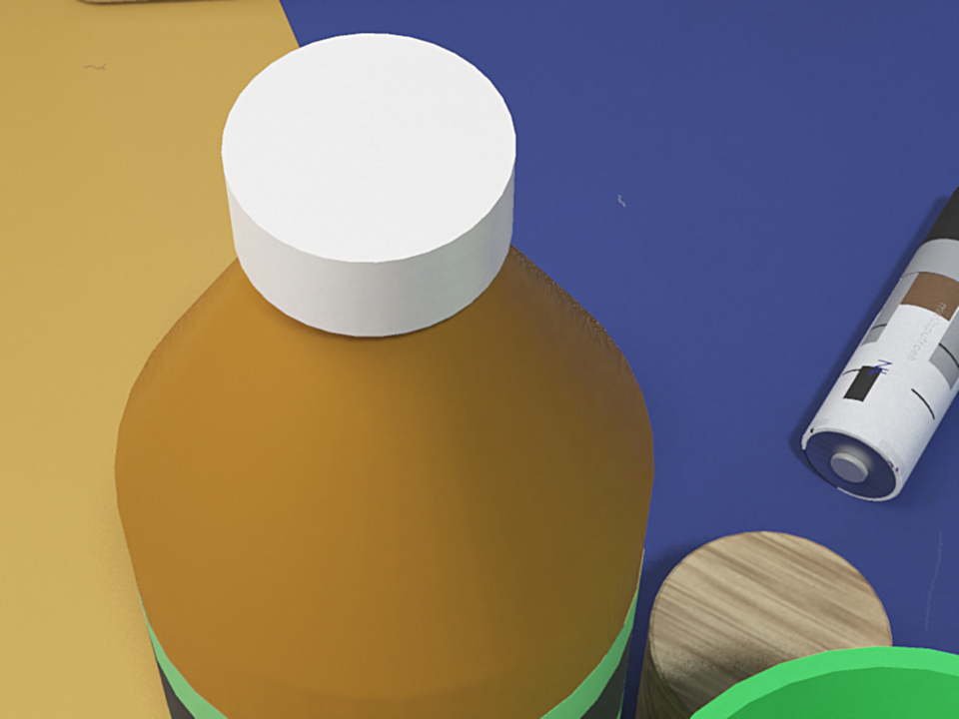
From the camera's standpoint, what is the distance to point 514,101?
1.601 feet

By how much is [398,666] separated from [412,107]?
0.07 meters

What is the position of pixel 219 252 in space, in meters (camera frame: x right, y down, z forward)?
(-0.055, -0.023, 0.466)

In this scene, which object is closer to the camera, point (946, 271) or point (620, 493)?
point (620, 493)

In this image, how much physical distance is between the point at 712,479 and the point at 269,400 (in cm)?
20.3

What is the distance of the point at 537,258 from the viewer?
1.524ft

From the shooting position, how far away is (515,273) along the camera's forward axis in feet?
0.82

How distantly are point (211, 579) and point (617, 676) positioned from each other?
67mm

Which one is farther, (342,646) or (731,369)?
(731,369)

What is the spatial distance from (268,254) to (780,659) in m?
0.18

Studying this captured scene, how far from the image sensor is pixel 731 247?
0.47m

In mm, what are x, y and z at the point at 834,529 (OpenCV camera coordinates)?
(69, 33, 429)

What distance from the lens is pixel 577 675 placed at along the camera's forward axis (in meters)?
0.28

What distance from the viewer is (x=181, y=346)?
26.4 cm

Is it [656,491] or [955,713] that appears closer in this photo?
[955,713]

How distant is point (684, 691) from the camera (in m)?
0.37

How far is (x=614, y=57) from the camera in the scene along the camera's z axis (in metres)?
0.49
